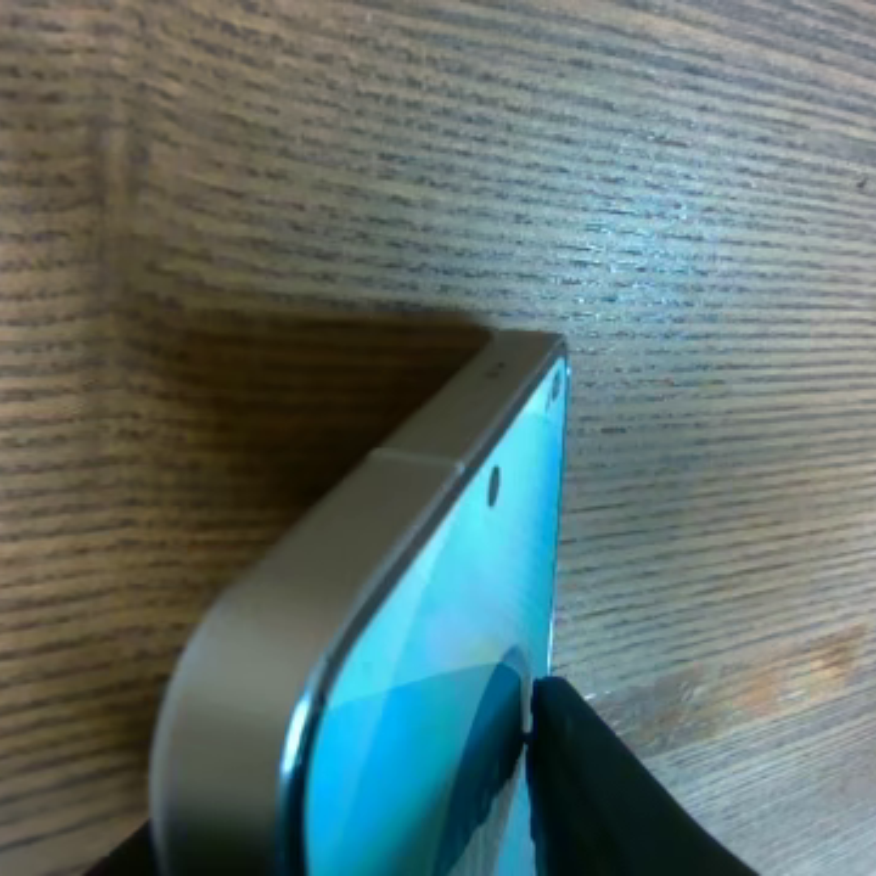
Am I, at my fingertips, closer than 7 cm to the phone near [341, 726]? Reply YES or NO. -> YES
